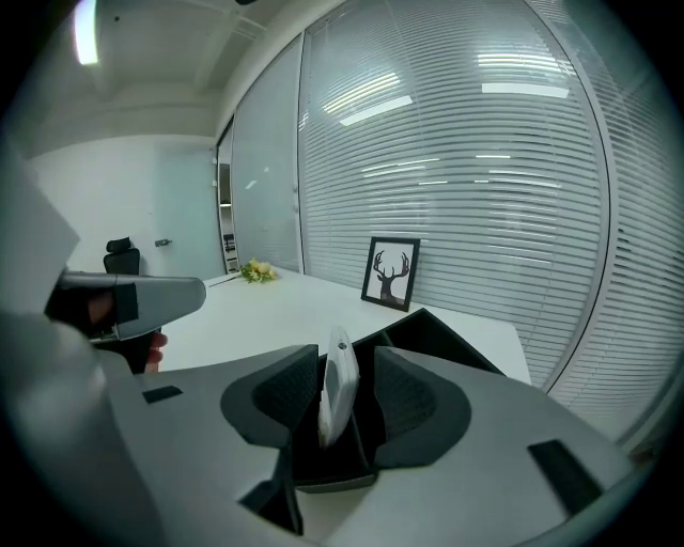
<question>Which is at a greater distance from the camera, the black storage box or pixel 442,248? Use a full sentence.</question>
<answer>In terms of distance to the camera, between the black storage box and pixel 442,248 the larger belongs to pixel 442,248.</answer>
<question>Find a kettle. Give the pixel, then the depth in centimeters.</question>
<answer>This image doesn't seem to have a kettle in it.</answer>
